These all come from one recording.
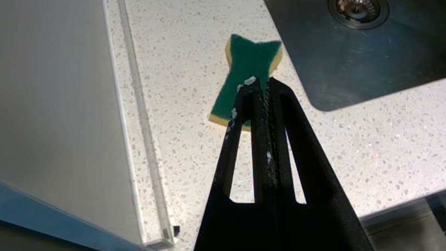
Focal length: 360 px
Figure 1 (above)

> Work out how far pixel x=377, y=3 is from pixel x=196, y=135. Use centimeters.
55
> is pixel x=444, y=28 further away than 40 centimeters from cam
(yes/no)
Yes
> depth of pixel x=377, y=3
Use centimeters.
69
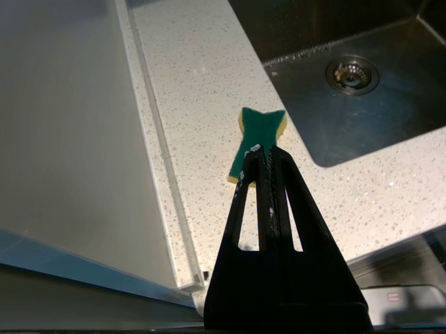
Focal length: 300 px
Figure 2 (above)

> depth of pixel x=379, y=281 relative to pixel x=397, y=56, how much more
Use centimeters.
39
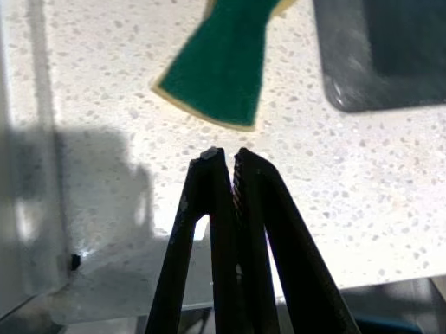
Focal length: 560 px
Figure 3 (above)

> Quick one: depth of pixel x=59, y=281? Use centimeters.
26
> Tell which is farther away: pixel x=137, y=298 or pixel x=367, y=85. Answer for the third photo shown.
pixel x=367, y=85
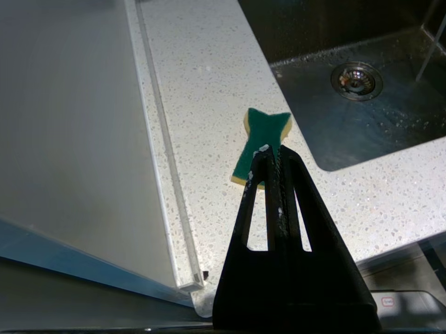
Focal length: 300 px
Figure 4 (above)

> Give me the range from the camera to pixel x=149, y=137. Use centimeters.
32
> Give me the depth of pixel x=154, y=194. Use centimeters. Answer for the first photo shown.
27
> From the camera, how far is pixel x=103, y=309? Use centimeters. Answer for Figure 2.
18
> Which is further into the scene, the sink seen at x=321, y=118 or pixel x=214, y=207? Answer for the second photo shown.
sink seen at x=321, y=118
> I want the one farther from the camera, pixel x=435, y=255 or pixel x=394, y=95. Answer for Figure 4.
pixel x=435, y=255
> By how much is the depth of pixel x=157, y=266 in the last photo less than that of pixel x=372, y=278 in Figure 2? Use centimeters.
87
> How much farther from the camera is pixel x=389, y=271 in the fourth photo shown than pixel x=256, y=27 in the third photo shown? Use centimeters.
78
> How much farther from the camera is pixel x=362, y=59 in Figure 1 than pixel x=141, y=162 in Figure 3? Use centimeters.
33
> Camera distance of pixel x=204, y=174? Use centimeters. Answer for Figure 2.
35
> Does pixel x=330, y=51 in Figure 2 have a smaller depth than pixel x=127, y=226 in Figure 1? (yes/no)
No
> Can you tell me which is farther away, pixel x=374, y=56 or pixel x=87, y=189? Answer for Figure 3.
pixel x=374, y=56
